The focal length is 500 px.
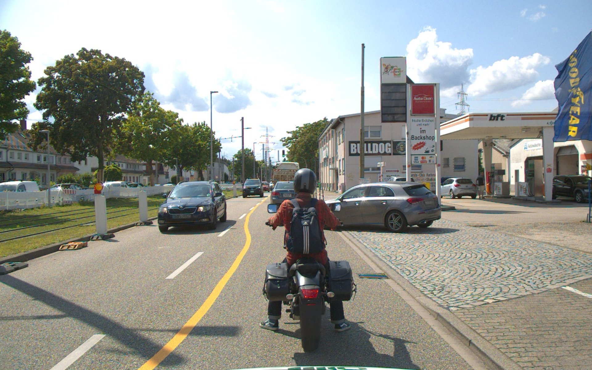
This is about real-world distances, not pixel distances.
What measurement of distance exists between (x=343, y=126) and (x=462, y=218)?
3386 cm

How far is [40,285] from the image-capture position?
7759 millimetres

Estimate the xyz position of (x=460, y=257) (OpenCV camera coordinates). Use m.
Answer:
(3.03, 1.37, 9.46)

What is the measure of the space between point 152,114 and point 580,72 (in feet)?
167

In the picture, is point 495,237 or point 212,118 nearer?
point 495,237

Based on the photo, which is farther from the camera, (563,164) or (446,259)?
(563,164)

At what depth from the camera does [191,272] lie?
8398 mm

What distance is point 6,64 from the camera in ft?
77.5

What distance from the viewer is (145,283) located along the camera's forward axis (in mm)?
7605

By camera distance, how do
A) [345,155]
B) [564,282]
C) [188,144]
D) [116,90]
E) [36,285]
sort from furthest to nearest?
[188,144]
[345,155]
[116,90]
[36,285]
[564,282]

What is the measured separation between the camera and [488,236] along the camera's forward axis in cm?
1244

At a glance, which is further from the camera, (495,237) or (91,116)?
(91,116)

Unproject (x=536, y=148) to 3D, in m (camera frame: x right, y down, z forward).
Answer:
(21.28, -2.87, 45.07)

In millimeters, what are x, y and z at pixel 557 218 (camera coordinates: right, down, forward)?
(9360, 1254, 18142)

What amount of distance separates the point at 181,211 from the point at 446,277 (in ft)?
32.1

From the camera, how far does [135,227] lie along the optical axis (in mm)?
17618

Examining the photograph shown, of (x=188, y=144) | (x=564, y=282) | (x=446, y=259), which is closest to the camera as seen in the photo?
(x=564, y=282)

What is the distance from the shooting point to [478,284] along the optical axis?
7214mm

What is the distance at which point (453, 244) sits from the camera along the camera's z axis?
11286 millimetres

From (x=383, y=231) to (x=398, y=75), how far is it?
1288 centimetres

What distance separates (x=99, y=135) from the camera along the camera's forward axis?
131 ft

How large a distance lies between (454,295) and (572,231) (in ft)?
28.1

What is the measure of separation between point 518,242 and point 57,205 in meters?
29.1
